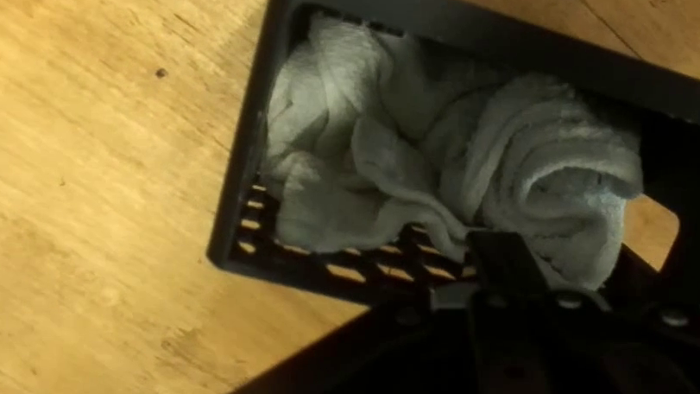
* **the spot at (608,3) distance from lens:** 27.1 centimeters
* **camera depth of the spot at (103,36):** 26.6 centimeters
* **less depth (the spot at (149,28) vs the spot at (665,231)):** the spot at (149,28)
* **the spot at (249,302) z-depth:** 30.6 centimeters
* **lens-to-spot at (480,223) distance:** 19.9 centimeters
